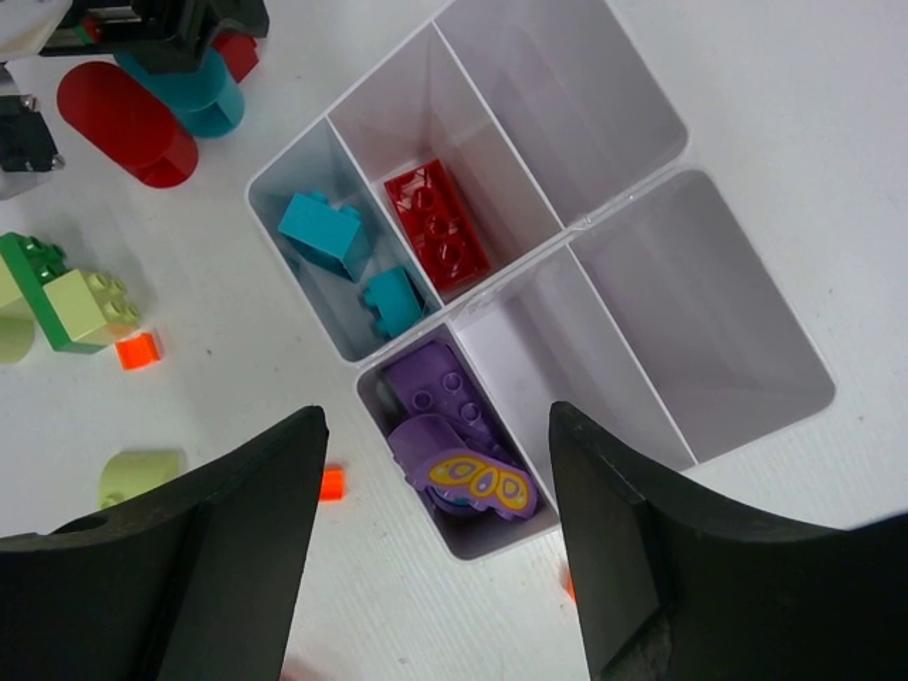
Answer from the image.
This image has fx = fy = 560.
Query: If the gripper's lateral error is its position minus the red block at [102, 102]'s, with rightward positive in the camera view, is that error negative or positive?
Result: positive
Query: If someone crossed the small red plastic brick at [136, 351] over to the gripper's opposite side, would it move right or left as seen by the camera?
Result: right
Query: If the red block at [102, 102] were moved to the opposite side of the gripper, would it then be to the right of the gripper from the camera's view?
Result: yes
